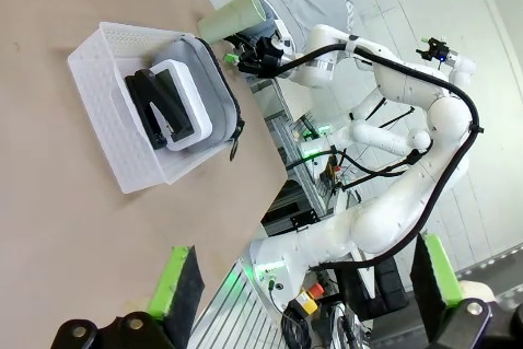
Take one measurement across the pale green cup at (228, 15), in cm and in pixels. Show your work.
Real span ≈ 7.5 cm
Edges: (223, 6), (237, 32)
Span in pixels = sqrt((237 - 223)^2 + (32 - 6)^2) = 30 px
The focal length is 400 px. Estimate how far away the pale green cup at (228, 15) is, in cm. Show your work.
Distance from the camera = focal length * real span / span in pixels = 400 * 7.5 / 30 = 100.0 cm
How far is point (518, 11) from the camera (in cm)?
267.1
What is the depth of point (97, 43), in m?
0.438
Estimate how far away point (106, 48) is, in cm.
43.5
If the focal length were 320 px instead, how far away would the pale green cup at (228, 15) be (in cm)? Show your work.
Distance from the camera = focal length * real span / span in pixels = 320 * 7.5 / 30 = 80.0 cm
